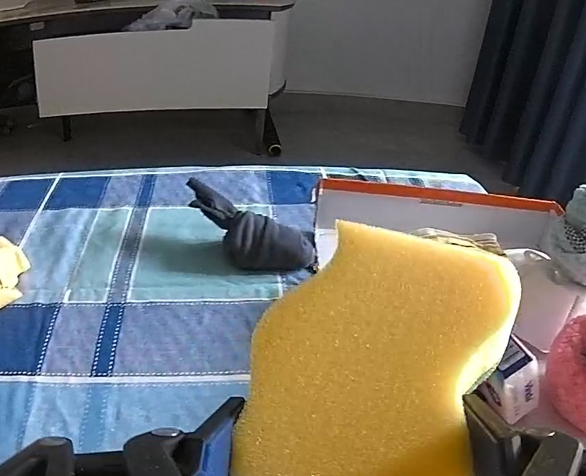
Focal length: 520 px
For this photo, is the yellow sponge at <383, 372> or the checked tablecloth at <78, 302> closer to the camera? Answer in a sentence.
Between the yellow sponge at <383, 372> and the checked tablecloth at <78, 302>, the one that comes first in depth is the yellow sponge.
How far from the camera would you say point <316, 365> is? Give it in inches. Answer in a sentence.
The distance from the camera to point <316, 365> is 5.2 in.
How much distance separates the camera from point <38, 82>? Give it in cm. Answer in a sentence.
Seen from the camera, point <38, 82> lies at a depth of 112.7 cm.
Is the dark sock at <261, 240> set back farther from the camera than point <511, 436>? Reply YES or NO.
YES
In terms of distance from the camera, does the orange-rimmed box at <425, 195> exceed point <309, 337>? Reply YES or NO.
YES
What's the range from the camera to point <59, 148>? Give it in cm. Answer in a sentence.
Point <59, 148> lies at roughly 143.1 cm from the camera.
